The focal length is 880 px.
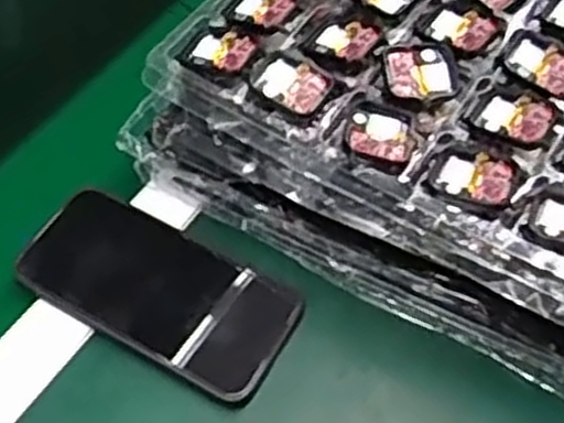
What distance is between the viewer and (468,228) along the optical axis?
0.45m

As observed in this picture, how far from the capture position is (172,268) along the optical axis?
1.687 ft

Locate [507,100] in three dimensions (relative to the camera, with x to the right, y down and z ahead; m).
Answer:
(0.126, -0.062, 0.494)

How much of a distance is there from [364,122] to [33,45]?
3.369ft

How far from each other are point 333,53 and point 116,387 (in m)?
0.23

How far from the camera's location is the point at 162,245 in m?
0.53

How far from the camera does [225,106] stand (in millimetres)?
492

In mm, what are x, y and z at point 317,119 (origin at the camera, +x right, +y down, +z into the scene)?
(20, -52, 489)

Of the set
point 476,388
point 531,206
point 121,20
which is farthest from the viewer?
point 121,20

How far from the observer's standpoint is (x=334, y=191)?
1.576 ft

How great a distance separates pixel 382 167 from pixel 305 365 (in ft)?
0.39

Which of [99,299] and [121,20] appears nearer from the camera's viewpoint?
[99,299]

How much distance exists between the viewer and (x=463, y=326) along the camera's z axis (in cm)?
50.1

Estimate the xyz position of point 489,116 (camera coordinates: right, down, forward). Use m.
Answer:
(0.115, -0.053, 0.488)

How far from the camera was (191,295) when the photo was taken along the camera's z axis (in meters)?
0.50

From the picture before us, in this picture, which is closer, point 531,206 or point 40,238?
point 531,206

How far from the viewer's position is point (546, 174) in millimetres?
467

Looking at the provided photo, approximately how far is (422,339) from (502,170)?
0.371 feet

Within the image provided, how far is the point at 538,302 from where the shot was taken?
1.466 feet

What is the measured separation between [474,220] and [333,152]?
8.3 centimetres

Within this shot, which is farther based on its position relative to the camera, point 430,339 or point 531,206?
point 430,339

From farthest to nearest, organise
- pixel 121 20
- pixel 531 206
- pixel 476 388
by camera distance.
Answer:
pixel 121 20 → pixel 476 388 → pixel 531 206

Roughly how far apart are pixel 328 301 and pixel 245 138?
0.358ft
